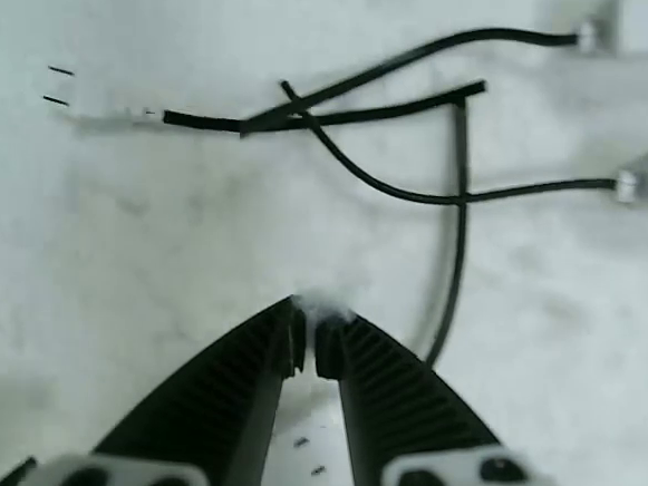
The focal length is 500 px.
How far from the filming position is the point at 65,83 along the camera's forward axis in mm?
219

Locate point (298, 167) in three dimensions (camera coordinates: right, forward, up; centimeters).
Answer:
(-1.0, 20.0, 3.0)

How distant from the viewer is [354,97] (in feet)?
0.63

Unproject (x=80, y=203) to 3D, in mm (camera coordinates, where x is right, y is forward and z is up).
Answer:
(-105, 223, 17)

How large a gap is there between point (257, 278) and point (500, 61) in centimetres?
12.4

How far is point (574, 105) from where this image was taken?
0.17 meters

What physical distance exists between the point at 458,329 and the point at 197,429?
126mm

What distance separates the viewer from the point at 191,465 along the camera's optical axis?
0.08m

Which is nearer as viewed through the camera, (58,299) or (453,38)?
(453,38)

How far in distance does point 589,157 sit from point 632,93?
0.03 meters

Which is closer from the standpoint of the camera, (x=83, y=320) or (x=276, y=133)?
(x=276, y=133)

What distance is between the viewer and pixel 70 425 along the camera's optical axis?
0.24 m

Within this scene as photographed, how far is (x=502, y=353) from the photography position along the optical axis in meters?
0.19

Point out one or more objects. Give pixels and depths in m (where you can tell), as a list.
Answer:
- loose two-prong plug (85, 104): 0.218 m
- crossed cables (363, 120)

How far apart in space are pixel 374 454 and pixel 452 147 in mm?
128

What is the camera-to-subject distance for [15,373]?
24.0 cm

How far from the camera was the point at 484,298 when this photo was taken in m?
0.19

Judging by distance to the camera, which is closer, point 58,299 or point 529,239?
point 529,239
